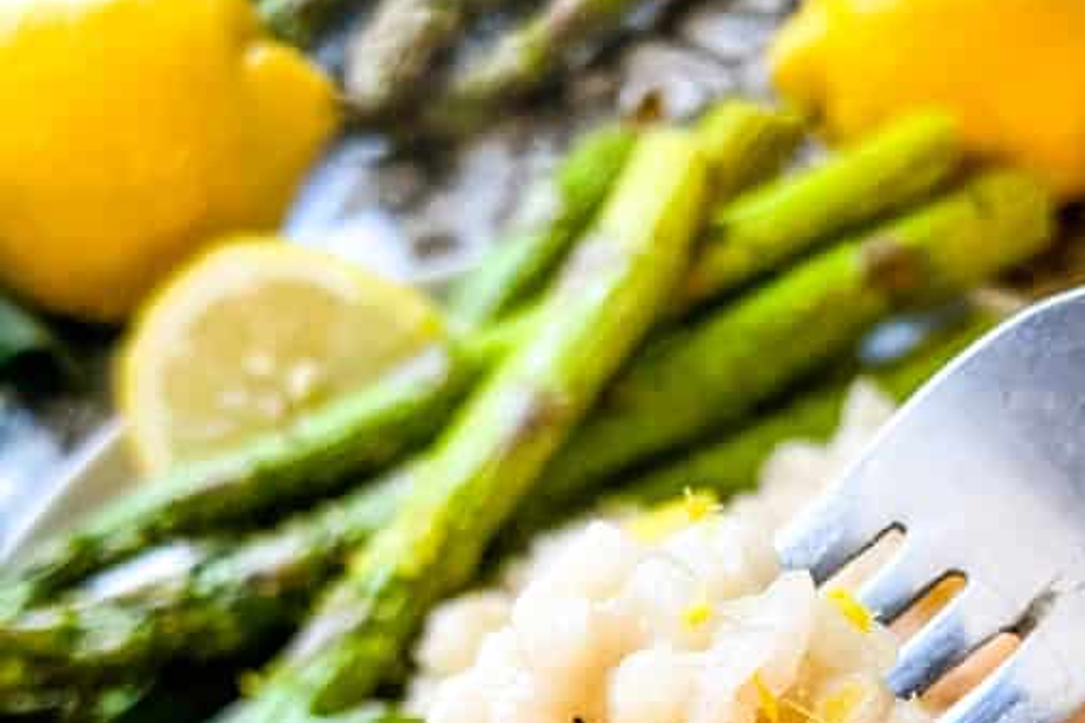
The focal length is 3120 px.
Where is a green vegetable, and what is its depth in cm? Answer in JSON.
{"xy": [345, 648], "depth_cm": 45.7}
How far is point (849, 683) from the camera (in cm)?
32.7
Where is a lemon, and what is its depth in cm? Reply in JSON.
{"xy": [259, 343], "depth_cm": 49.3}
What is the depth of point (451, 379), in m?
0.49
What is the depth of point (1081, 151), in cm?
51.7
